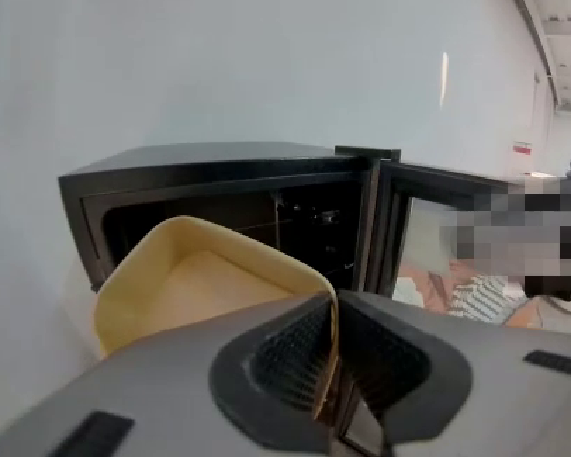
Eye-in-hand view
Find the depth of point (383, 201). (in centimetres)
26.1 centimetres
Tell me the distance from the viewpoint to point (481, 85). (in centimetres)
77.8 centimetres
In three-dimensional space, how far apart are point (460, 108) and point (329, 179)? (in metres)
1.167 metres
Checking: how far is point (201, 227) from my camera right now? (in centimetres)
15.8 centimetres
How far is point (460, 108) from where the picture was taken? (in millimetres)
782 millimetres
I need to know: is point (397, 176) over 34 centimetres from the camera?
No
